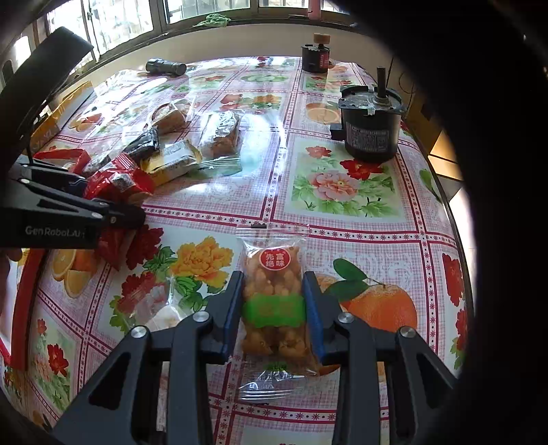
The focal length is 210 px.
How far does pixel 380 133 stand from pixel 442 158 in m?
1.169

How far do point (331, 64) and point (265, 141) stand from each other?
14.02 inches

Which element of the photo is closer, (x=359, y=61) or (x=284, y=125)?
(x=284, y=125)

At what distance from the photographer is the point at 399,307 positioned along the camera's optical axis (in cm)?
10.8

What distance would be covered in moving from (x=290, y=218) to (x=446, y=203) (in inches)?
6.36

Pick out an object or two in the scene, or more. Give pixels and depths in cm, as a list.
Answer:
- red packet (120, 185): 12.3 cm

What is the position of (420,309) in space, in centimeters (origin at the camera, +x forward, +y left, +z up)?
(10.3, -9.6, -5.4)

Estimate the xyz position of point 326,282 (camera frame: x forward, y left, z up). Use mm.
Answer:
(125, -34, -35)

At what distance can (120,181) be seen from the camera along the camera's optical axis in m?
0.122

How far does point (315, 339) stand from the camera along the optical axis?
0.075 meters

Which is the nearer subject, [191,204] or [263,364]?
[263,364]

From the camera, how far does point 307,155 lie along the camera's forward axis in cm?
18.8

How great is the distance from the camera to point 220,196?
0.163 metres

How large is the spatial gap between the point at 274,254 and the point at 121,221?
0.358 feet

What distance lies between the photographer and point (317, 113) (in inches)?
9.32

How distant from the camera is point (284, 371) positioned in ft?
0.318

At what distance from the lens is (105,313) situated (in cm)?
11.0

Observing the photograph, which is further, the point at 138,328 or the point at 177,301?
the point at 177,301
